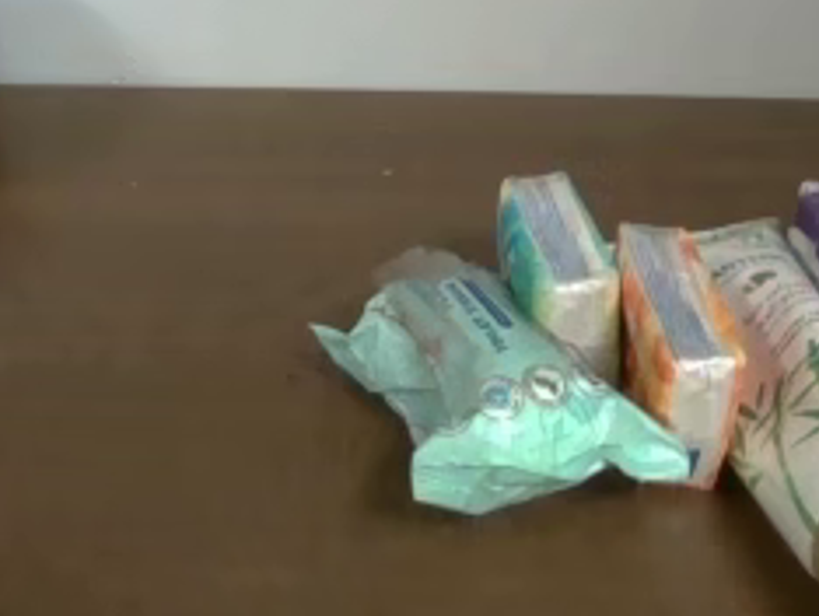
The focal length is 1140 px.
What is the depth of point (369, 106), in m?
0.610
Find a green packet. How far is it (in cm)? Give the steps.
Location: (519, 421)
Endpoints: (414, 496), (555, 339)
Span in pixels = √((555 − 414)² + (496 − 339)²) = 211 px
Physical span ≈ 6.4 cm
Depth = focal length × physical span ÷ span in pixels = 1140 × 6.4 ÷ 211 = 34.6 cm
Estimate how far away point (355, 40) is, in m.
0.630
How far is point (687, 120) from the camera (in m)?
0.604
